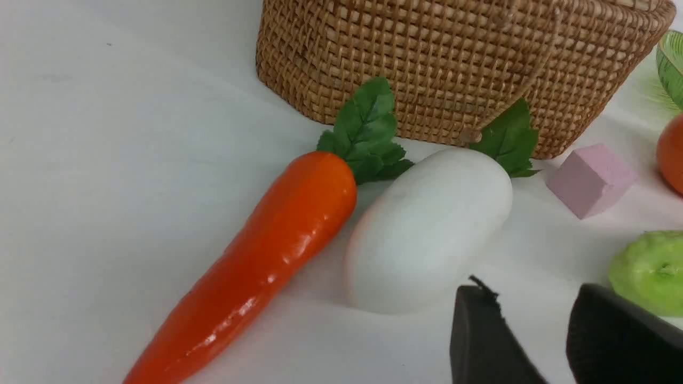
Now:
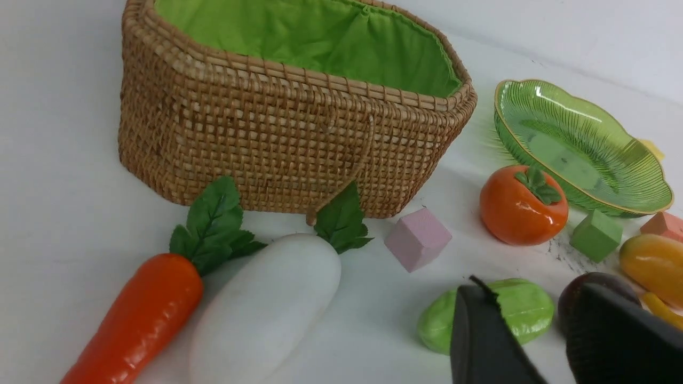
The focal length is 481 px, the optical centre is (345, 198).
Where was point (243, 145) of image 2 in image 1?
[399, 44]
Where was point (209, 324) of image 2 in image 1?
[372, 228]
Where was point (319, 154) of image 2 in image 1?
[485, 61]
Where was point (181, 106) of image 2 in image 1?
out of view
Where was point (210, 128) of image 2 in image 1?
[366, 18]
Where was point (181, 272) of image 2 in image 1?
[337, 171]
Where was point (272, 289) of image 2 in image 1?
[443, 197]
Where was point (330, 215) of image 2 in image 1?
[492, 138]
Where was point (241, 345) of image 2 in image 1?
[411, 254]
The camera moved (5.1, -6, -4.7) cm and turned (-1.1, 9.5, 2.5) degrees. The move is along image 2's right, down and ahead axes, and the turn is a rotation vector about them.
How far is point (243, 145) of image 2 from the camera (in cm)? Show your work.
Match in image 1: (399, 44)
Lens distortion: small
Corrected for the turn = (399, 44) rotated by (1.1, -9.5, -2.5) degrees = (312, 34)
Parallax in y = 34 - 145 = -111 px
Pixels from centre = 34 - 198 = -164 px
Depth = (focal length × move down - pixels from centre × move ahead) / parallax = (481 × (-6) - (-164) × (-4.7)) / (-111) = (-2886 - 770.8) / (-111) = -3656.8 / (-111) = 32.9 cm
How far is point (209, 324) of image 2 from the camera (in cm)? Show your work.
Match in image 1: (372, 228)
Lens distortion: small
Corrected for the turn = (372, 228) rotated by (1.1, -9.5, -2.5) degrees = (293, 219)
Parallax in y = 219 - 324 = -105 px
Pixels from centre = 219 - 198 = 21 px
Depth = (focal length × move down - pixels from centre × move ahead) / parallax = (481 × (-6) - 21 × (-4.7)) / (-105) = (-2886 - (-98.7)) / (-105) = -2787.3 / (-105) = 26.5 cm
